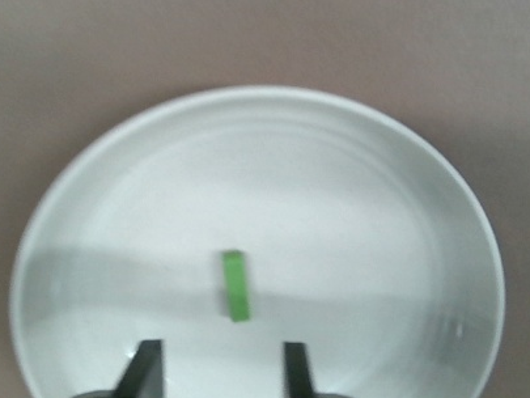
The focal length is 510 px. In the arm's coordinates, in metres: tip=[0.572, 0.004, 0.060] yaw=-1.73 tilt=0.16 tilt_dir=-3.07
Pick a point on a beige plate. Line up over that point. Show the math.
Beige plate: at (360, 200)
Where the gripper would land: (227, 289)
Error right in the image ≈ 0.056 m
Error up in the image ≈ 0.039 m
Image right, in the arm's axes = (cos(yaw), sin(yaw)) = (cos(-1.73), sin(-1.73)) = (-0.159, -0.987)
Image up, in the arm's axes = (-sin(yaw), cos(yaw)) = (0.987, -0.159)
Move = error right × image right + error up × image up = 0.056 × (-0.159, -0.987) + 0.039 × (0.987, -0.159) = (0.030, -0.061) m
Target = tip + move = (0.572, 0.004) + (0.030, -0.061) = (0.602, -0.057) m
Distance to move = √(0.030² + (-0.061)²) = 0.068 m
Lined up to begin with (within 0.02 m)? 0.068 ≥ 0.02, so no
